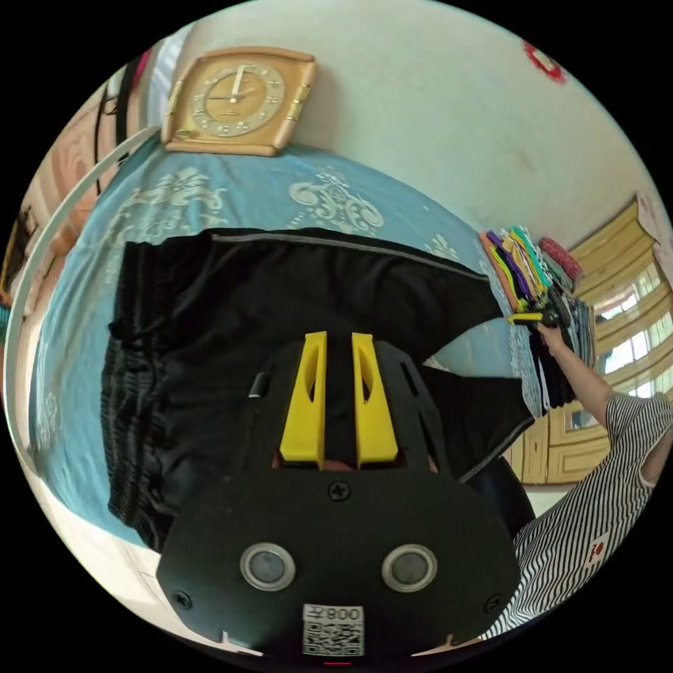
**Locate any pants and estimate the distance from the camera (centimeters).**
(280,295), 23 cm

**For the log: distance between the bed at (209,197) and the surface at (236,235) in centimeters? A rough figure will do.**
12 cm

